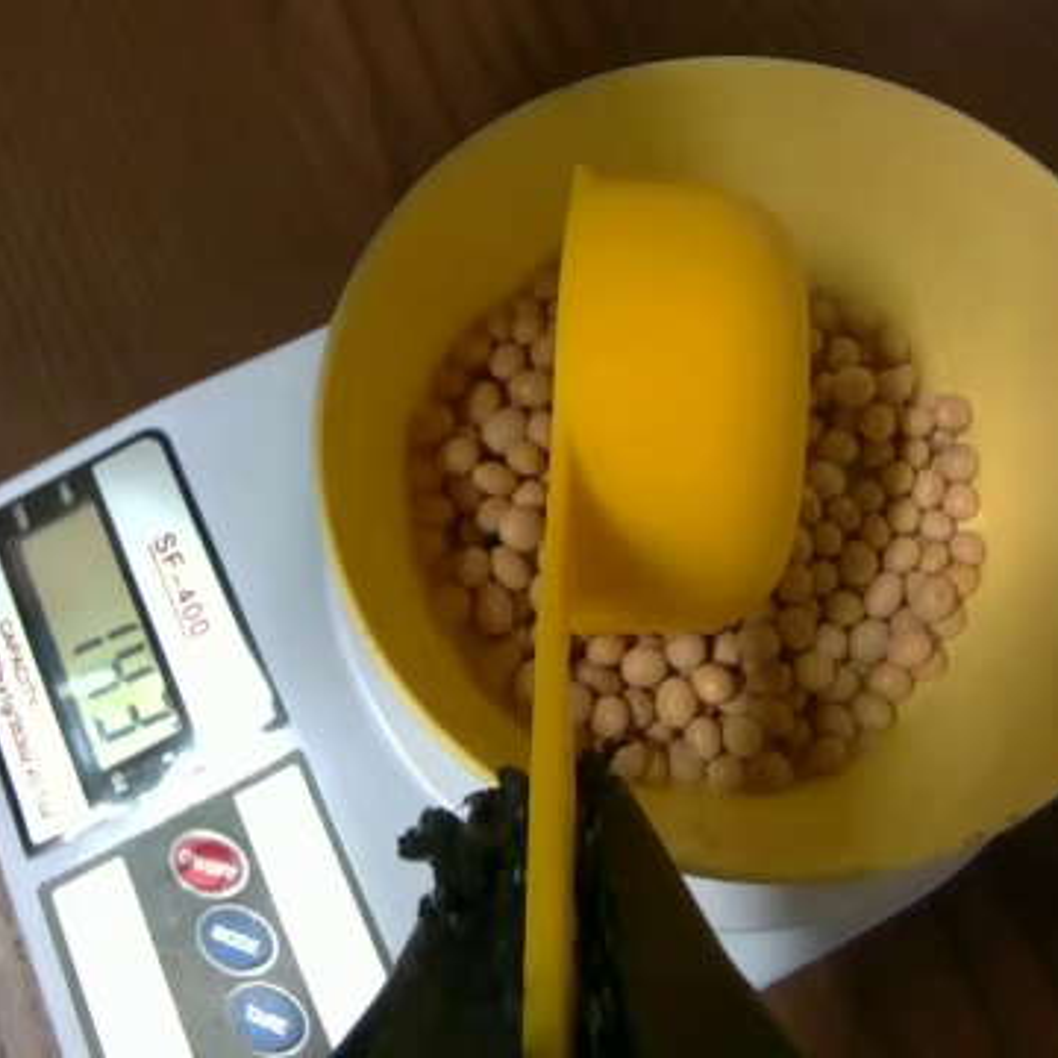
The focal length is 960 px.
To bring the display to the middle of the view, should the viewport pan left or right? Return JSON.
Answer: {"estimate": "left"}
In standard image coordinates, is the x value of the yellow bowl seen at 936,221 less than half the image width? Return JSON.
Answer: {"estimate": "no"}
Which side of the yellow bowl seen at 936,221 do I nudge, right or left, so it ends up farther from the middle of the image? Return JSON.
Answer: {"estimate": "left"}
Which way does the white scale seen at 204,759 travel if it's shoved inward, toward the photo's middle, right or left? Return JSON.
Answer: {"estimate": "right"}
